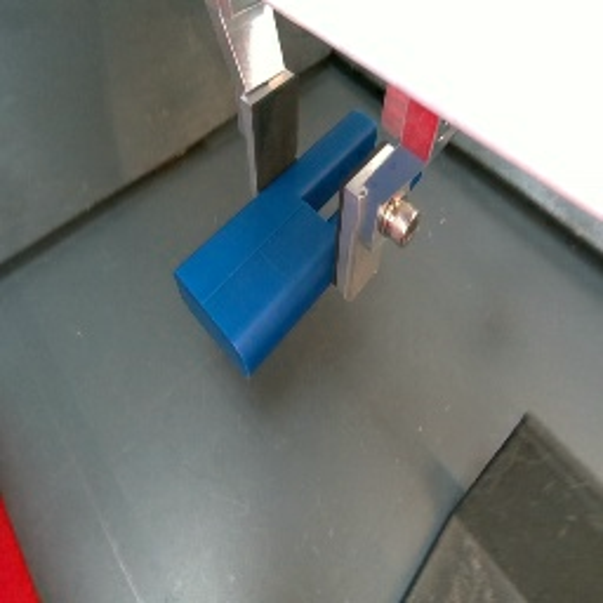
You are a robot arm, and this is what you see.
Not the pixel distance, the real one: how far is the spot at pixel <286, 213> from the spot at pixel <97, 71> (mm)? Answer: My estimate is 139mm.
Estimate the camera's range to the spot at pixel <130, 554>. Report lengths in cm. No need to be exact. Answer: Roughly 14cm.
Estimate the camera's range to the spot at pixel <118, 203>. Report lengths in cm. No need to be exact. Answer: The depth is 21cm.
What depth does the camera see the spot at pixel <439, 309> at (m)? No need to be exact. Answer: It's 0.19m away.
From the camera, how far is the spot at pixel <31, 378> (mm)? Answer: Maybe 166mm.
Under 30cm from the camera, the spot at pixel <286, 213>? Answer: Yes
